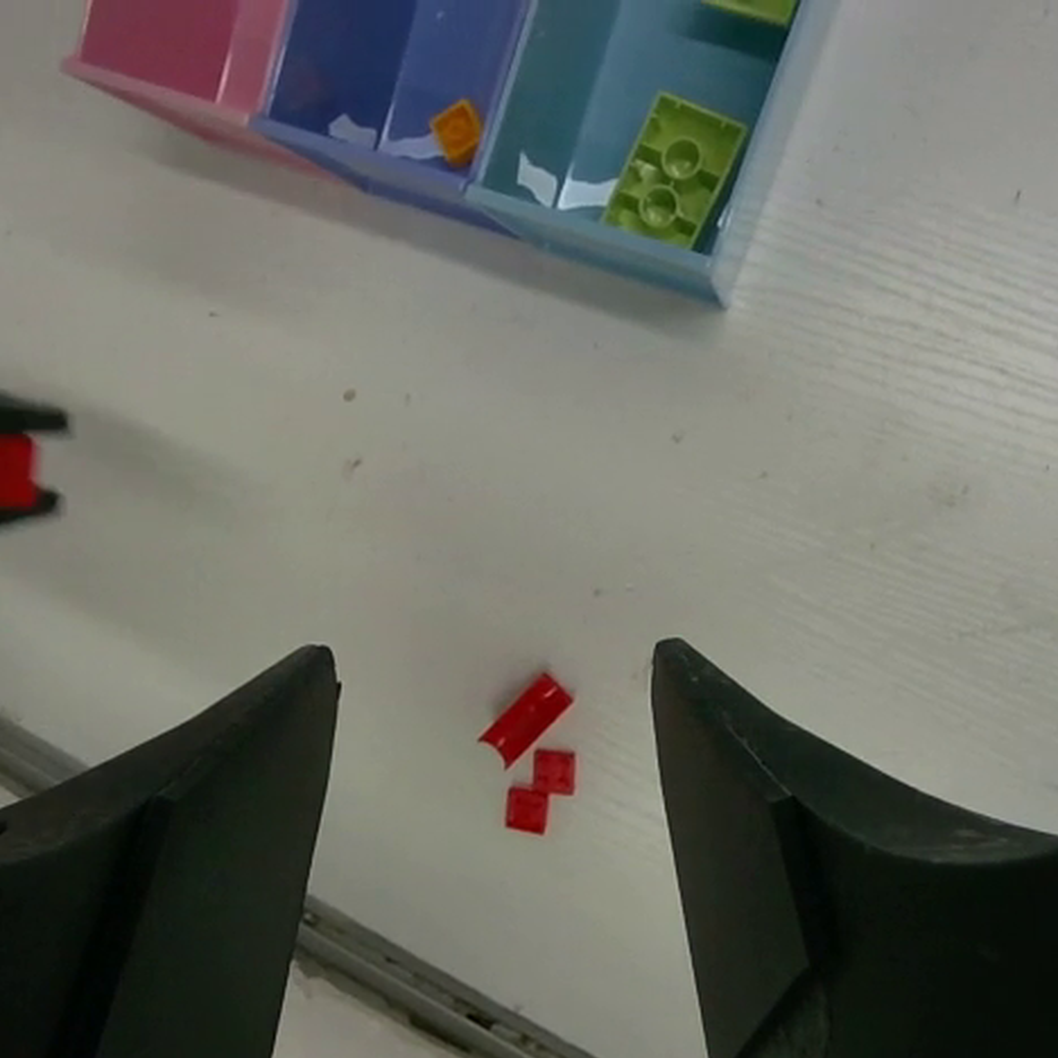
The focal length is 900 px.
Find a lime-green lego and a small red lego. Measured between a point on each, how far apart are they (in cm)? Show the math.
Lime-green lego: pixel (688, 148), depth ≈ 28.7 cm
Small red lego: pixel (543, 701), depth ≈ 33.7 cm
Gap across the image ≈ 19.3 cm
Depth gap = 33.7 - 28.7 = 5.0 cm
Distance = sqrt(gap across the image^2 + depth gap^2) = sqrt(19.3^2 + 5.0^2) = 19.9 cm
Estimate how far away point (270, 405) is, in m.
0.362
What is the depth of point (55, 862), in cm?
6.3
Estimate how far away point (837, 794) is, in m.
0.083
